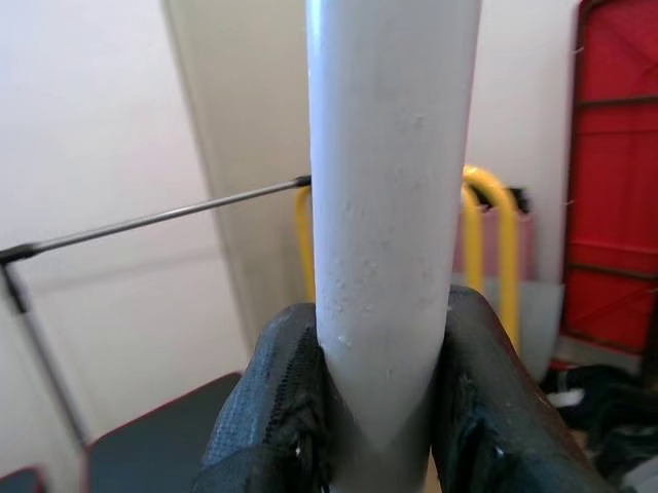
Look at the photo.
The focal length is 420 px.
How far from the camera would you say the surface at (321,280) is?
6.9 centimetres

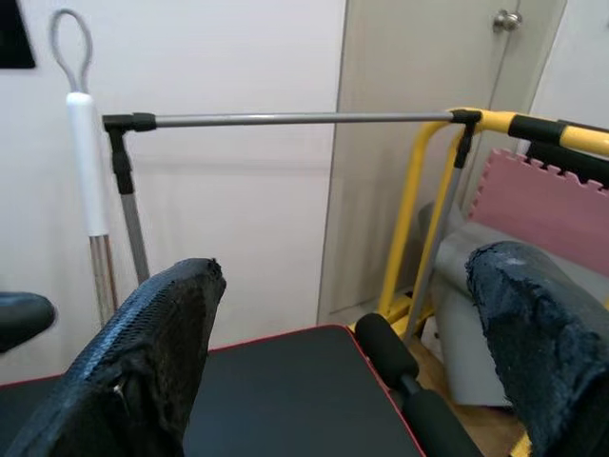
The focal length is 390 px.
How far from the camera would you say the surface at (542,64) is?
108.1 centimetres

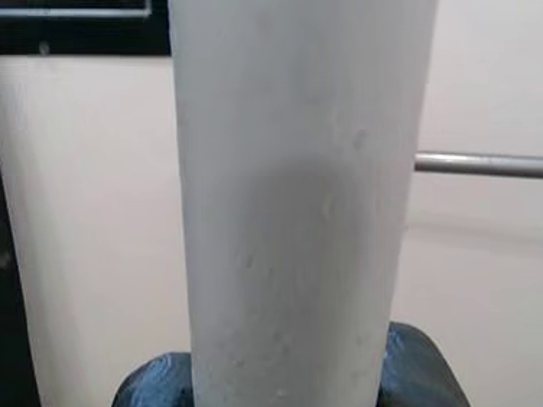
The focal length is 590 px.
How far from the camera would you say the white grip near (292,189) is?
5.4 centimetres

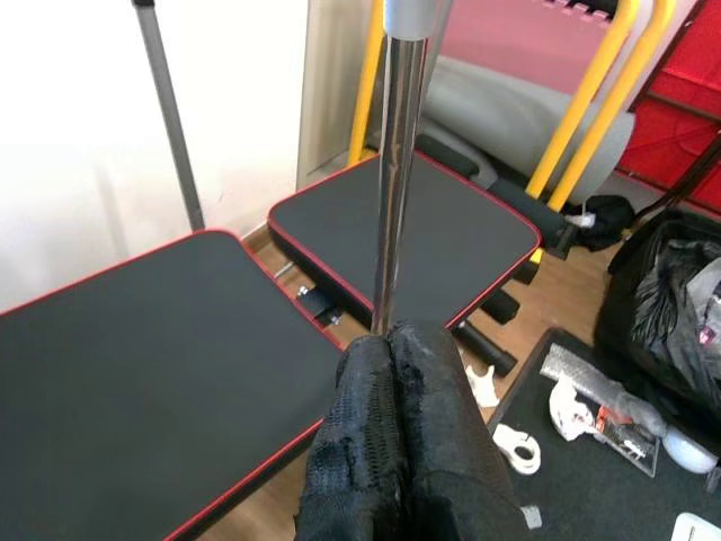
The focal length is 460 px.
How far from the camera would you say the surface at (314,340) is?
45.1 centimetres

